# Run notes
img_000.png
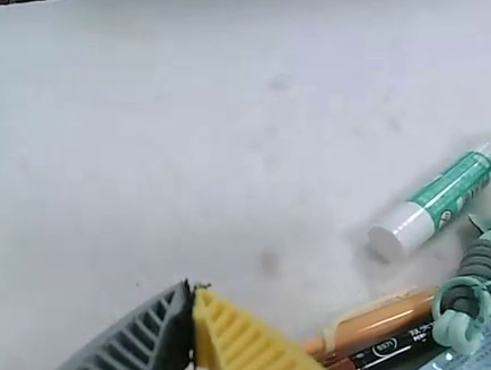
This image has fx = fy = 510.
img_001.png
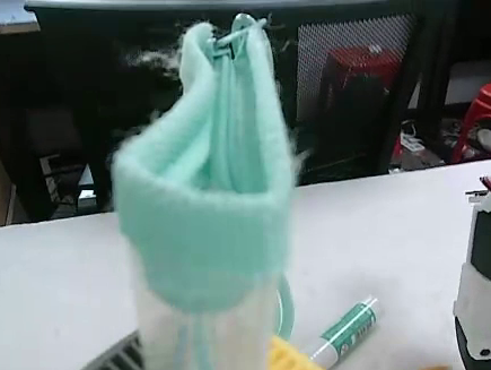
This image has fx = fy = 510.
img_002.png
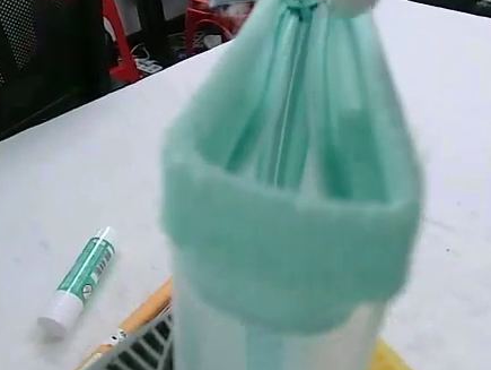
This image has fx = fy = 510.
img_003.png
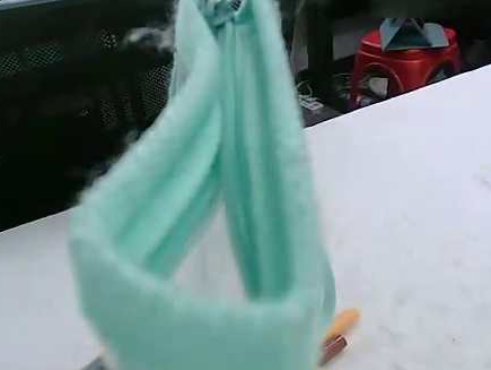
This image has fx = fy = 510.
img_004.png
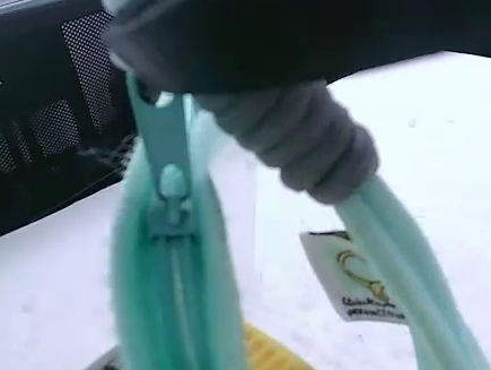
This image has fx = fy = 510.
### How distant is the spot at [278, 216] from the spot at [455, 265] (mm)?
Straight line: 145 millimeters.

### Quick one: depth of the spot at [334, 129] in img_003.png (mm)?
Roughly 584 millimeters from the viewpoint.

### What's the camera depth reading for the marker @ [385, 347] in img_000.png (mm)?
Somewhere near 197 millimeters.

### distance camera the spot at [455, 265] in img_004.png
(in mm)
I'd say 359 millimeters.

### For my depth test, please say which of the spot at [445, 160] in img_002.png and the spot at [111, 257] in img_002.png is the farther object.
Farther: the spot at [445, 160] in img_002.png

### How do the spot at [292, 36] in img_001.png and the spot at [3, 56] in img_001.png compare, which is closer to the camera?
The spot at [292, 36] in img_001.png is the nearer one.

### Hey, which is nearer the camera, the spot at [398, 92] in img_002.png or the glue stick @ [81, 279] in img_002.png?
The glue stick @ [81, 279] in img_002.png is closer.

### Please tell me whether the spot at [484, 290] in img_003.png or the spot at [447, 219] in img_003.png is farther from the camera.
The spot at [447, 219] in img_003.png is deeper.

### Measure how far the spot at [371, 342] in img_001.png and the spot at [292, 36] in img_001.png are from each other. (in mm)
I get 348 millimeters.

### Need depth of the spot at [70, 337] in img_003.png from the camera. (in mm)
Somewhere near 360 millimeters.

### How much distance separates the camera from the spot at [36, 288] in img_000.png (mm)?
228 millimeters or so.

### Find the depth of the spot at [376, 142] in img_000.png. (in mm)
I'd say 286 millimeters.

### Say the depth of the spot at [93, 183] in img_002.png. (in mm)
Its depth is about 420 millimeters.

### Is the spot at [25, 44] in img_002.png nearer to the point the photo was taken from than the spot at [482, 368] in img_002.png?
No

